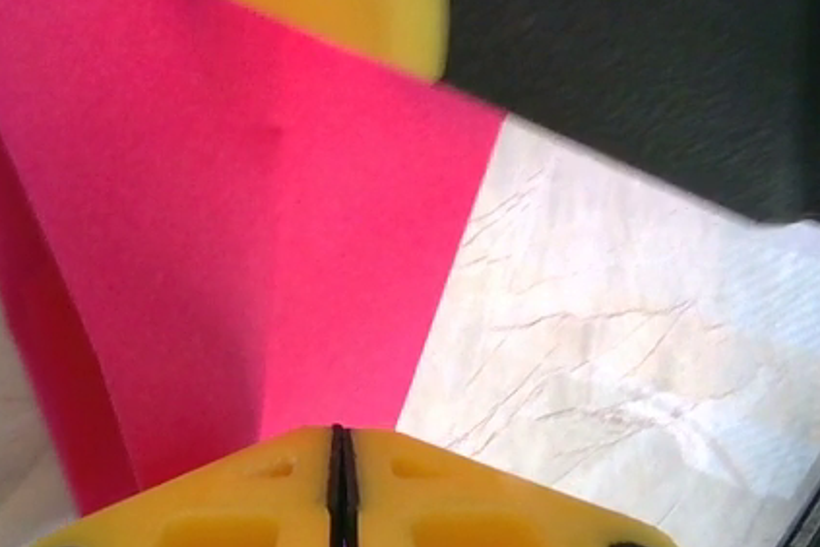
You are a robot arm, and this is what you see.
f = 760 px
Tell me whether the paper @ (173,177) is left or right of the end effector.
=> Left.
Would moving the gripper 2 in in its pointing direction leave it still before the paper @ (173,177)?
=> No.
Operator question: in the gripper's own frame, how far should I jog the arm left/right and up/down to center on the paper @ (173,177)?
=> 0.8 in to the left, 1.2 in up.
